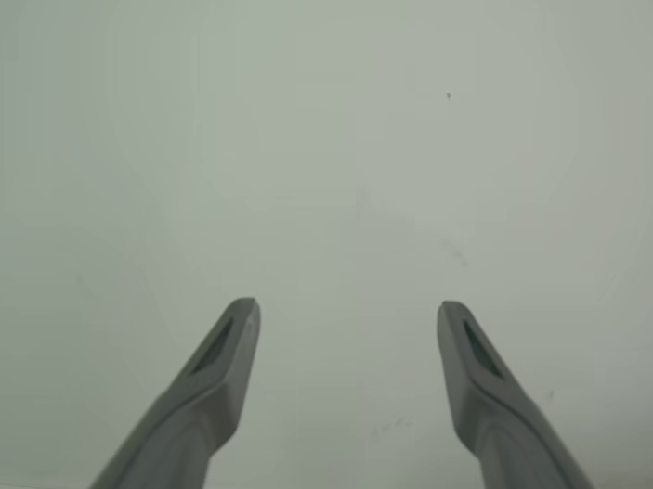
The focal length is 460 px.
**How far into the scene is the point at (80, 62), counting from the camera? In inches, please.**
18.9 inches or so.

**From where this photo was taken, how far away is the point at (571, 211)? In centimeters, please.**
Approximately 45.4 centimeters.

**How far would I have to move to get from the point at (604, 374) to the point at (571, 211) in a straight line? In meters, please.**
0.200 meters

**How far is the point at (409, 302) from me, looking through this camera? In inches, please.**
The depth is 19.5 inches.

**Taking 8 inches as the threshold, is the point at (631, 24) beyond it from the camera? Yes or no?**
Yes

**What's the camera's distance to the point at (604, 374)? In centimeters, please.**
About 48.8 centimeters from the camera.

